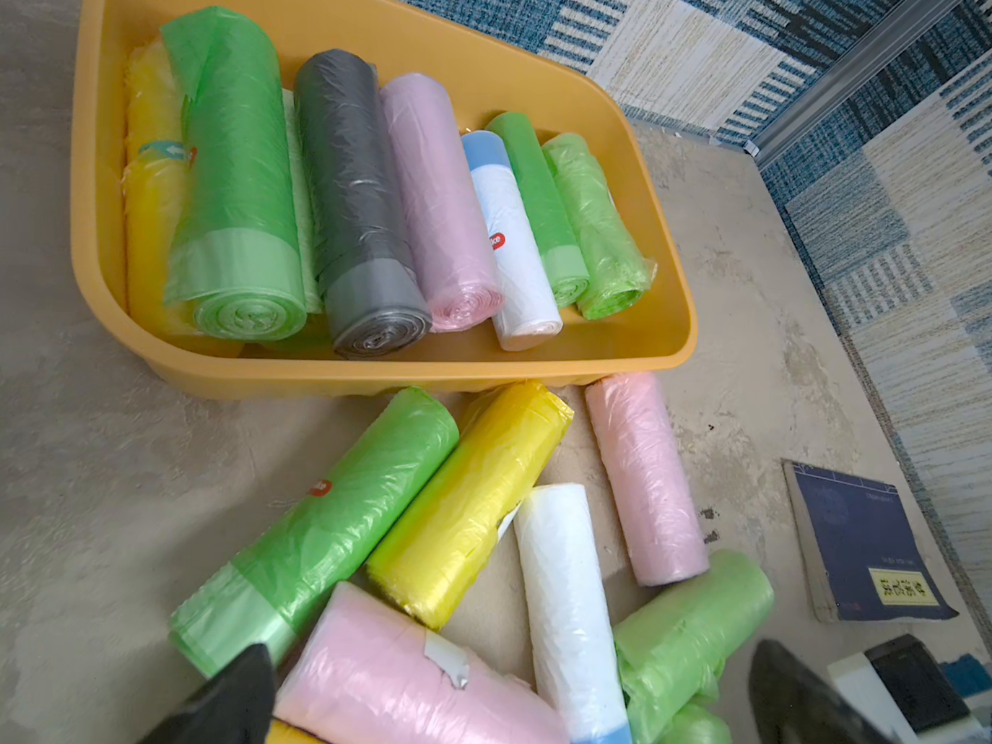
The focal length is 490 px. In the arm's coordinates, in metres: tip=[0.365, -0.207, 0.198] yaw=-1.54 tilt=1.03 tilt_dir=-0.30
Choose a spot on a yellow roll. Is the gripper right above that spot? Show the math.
Yellow roll: at (424, 565)
Going straight down, the gripper lands at: (361, 658)
Gap right in the image: about 0.025 m
Gap up in the image: about 0.035 m
Image right, in the arm's axes = (cos(yaw), sin(yaw)) = (cos(-1.54), sin(-1.54)) = (0.031, -1.000)
Image up, in the arm's axes = (-sin(yaw), cos(yaw)) = (1.000, 0.031)
Move = gap right * image right + gap up * image up = 0.025 * (0.031, -1.000) + 0.035 * (1.000, 0.031) = (0.036, -0.024) m
Target = tip + move = (0.365, -0.207) + (0.036, -0.024) = (0.401, -0.231) m
Length of the move = sqrt(0.036^2 + (-0.024)^2) = 0.043 m
Lined up (within 0.02 m)? 0.043 >= 0.02, so no
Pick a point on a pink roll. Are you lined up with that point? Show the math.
Pink roll: at (390, 692)
Going straight down, the gripper lands at: (361, 658)
Gap right in the image: about 0.013 m
Gap up in the image: about -0.011 m
Image right, in the arm's axes = (cos(yaw), sin(yaw)) = (cos(-1.54), sin(-1.54)) = (0.031, -1.000)
Image up, in the arm's axes = (-sin(yaw), cos(yaw)) = (1.000, 0.031)
Move = gap right * image right + gap up * image up = 0.013 * (0.031, -1.000) + (-0.011) * (1.000, 0.031) = (-0.011, -0.013) m
Target = tip + move = (0.365, -0.207) + (-0.011, -0.013) = (0.354, -0.220) m
Length of the move = sqrt((-0.011)^2 + (-0.013)^2) = 0.017 m
Lined up (within 0.02 m)? 0.017 < 0.02, so yes
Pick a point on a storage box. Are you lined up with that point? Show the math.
Storage box: at (314, 11)
Going straight down, the gripper lands at: (361, 658)
Gap right in the image: about -0.080 m
Gap up in the image: about 0.327 m
Image right, in the arm's axes = (cos(yaw), sin(yaw)) = (cos(-1.54), sin(-1.54)) = (0.031, -1.000)
Image up, in the arm's axes = (-sin(yaw), cos(yaw)) = (1.000, 0.031)
Move = gap right * image right + gap up * image up = -0.080 * (0.031, -1.000) + 0.327 * (1.000, 0.031) = (0.325, 0.090) m
Target = tip + move = (0.365, -0.207) + (0.325, 0.090) = (0.690, -0.117) m
Length of the move = sqrt(0.325^2 + 0.090^2) = 0.337 m
Lined up (within 0.02 m)? 0.337 >= 0.02, so no
